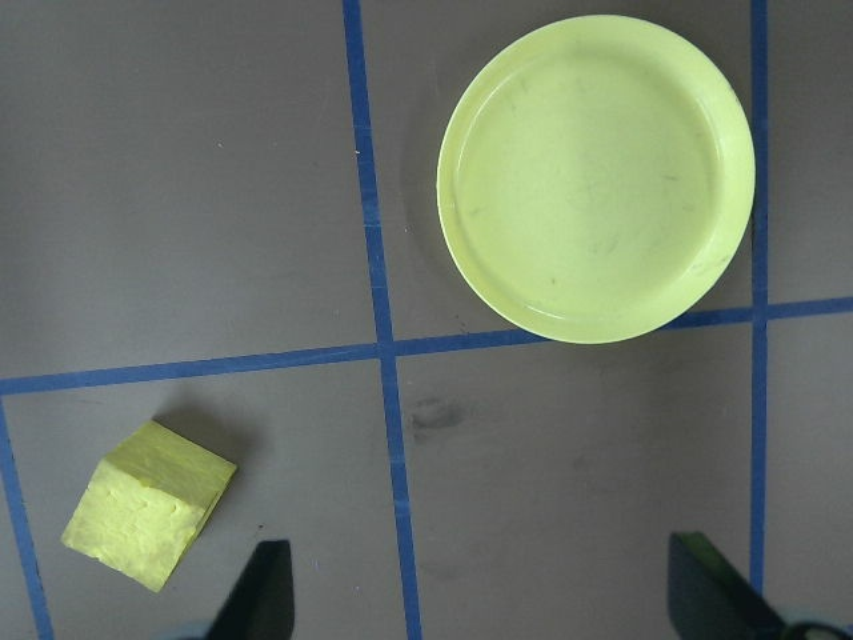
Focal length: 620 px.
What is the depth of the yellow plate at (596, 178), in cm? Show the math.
Physical size ≈ 18.7 cm
Edges: (436, 179), (755, 179)
Size in pixels = 755 − 436 = 319 px
Depth = focal length × physical size / size in pixels = 620 × 18.7 / 319 = 36.3 cm
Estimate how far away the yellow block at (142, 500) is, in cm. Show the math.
Physical size ≈ 6.4 cm
Edges: (94, 474), (200, 532)
Size in pixels = √((200 − 94)² + (532 − 474)²) = 121 px
Depth = focal length × physical size / size in pixels = 620 × 6.4 / 121 = 32.8 cm
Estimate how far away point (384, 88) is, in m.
0.355
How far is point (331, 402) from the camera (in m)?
0.387
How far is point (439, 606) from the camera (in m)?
0.416
